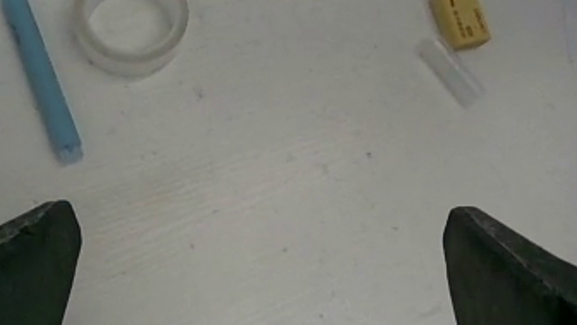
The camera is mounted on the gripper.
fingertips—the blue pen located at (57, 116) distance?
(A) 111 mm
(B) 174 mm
(B)
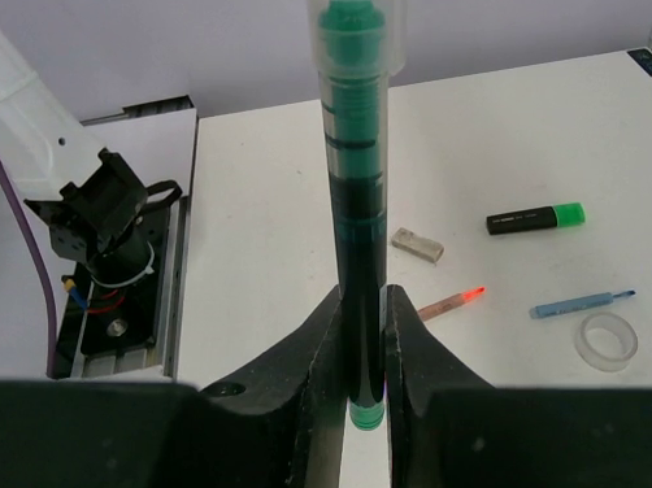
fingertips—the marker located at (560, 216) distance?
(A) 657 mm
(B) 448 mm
(B)
